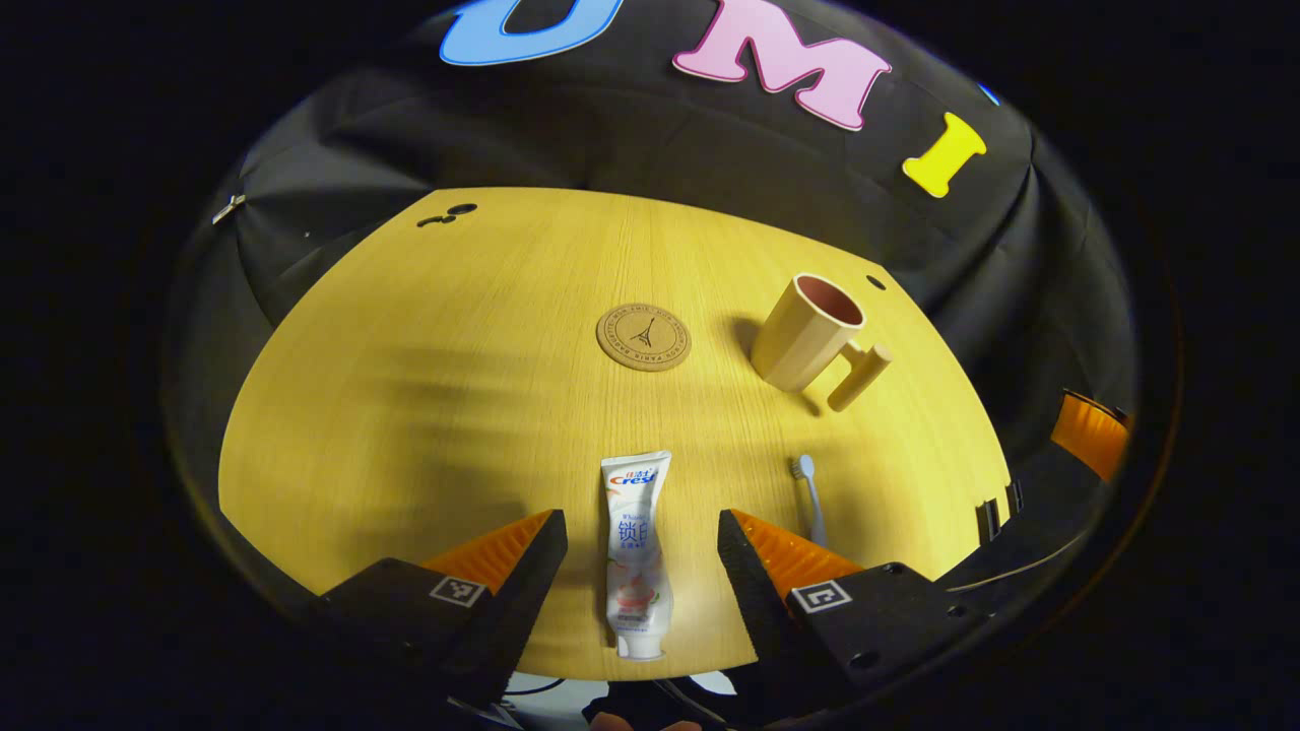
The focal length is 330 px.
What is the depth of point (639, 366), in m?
0.293
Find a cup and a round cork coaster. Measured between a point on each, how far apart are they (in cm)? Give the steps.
Cup: pixel (815, 323), depth ≈ 23.4 cm
Round cork coaster: pixel (643, 336), depth ≈ 31.7 cm
Difference in the image plane ≈ 13.9 cm
Depth difference = 31.7 - 23.4 = 8.3 cm
Distance = √(difference in the image plane² + depth difference²) = √(13.9² + 8.3²) = 16.2 cm
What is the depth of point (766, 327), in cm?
29.3
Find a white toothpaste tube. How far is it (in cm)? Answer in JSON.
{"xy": [638, 595], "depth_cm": 15.2}
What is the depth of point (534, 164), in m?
0.459
